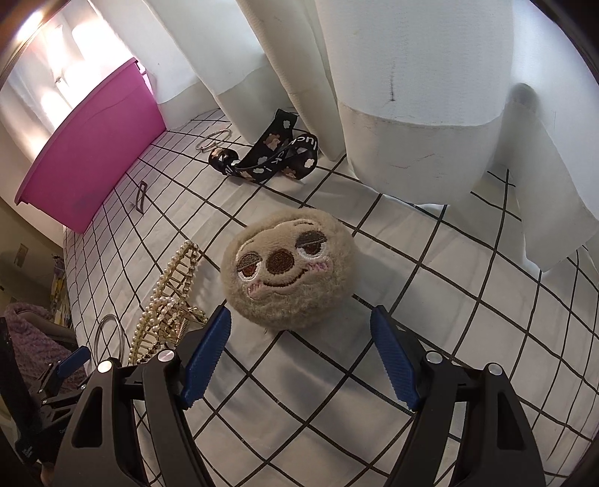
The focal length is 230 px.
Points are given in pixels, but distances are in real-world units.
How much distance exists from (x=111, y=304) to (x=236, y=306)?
0.660 feet

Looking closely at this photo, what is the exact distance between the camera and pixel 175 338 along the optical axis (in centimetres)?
12.9

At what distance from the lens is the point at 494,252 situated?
4.58 inches

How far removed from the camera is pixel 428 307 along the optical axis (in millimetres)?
118

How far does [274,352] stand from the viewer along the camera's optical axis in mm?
131

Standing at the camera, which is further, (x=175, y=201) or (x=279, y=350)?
(x=175, y=201)

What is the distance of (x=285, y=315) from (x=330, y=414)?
66mm

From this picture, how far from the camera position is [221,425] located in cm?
11.6

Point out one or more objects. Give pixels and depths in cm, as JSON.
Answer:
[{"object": "fuzzy beige sloth-face plush", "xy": [288, 270], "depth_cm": 10.9}]

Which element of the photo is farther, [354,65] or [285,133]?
[285,133]

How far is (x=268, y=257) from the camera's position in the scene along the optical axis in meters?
0.114

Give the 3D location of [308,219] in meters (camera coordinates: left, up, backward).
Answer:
(-0.004, 0.019, -0.122)

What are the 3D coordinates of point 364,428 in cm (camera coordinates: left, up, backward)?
(-3.5, -9.6, -9.8)

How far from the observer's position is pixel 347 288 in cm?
11.0

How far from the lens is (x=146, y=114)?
313 millimetres

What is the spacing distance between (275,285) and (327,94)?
0.455 ft

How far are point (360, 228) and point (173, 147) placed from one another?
334mm
